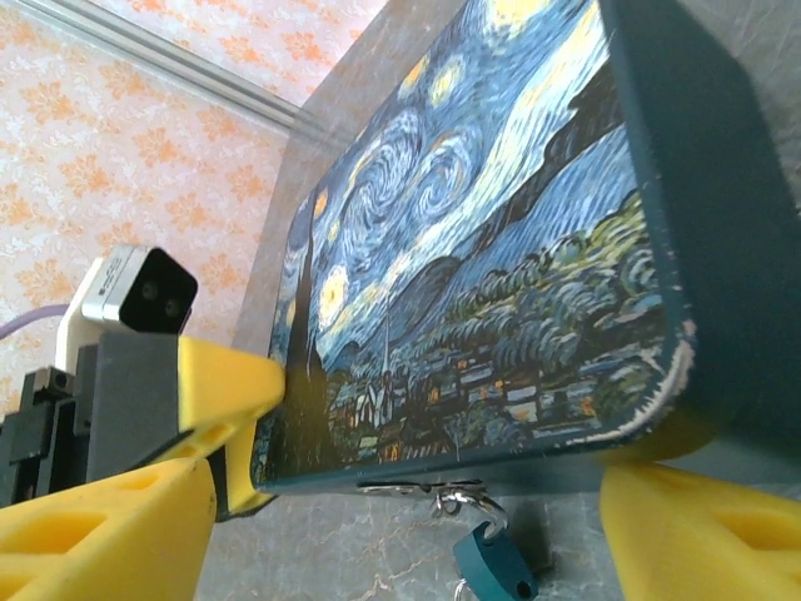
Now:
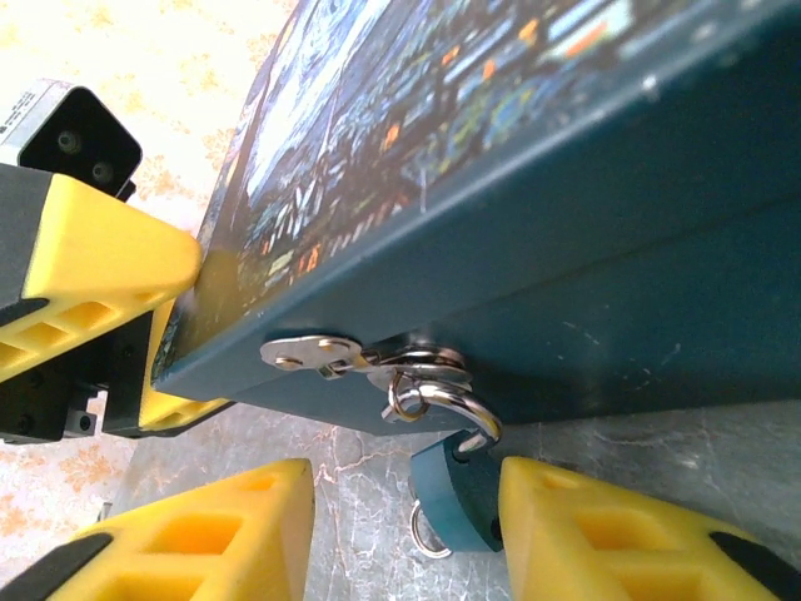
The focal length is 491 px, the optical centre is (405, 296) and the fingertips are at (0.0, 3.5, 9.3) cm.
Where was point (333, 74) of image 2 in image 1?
[381, 300]
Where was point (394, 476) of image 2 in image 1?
[443, 578]
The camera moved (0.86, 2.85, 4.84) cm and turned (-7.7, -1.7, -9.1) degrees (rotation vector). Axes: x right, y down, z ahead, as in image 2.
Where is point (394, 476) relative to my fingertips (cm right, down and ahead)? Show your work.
Match in image 1: (443, 578)
Lens distortion: small, but the parallax is too slight for a reliable depth
Depth ≈ 15.4 cm
Right of the camera = (x − centre x) × depth / focal length = (394 − 405) × 15.4 / 491 = -0.3 cm
Down from the camera = (y − centre y) × depth / focal length = (476 − 296) × 15.4 / 491 = 5.6 cm
From the fingertips = (right, down, depth) − fingertips = (-0.3, 5.6, 15.4) − (0.0, 3.5, 9.3) = (-0.3, 2.1, 6.1) cm
Between the fingers? no
